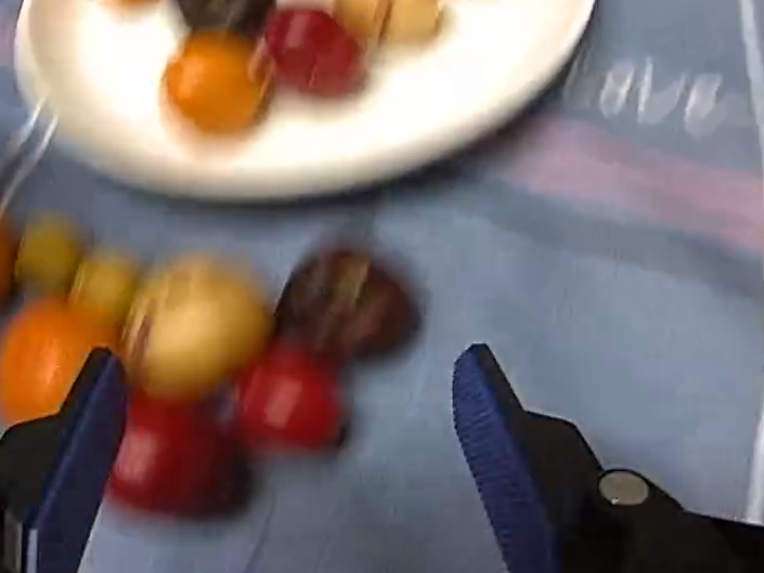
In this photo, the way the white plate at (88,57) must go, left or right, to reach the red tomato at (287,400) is right.
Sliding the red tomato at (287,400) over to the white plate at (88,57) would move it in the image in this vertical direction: up.
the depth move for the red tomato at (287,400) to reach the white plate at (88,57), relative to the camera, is farther
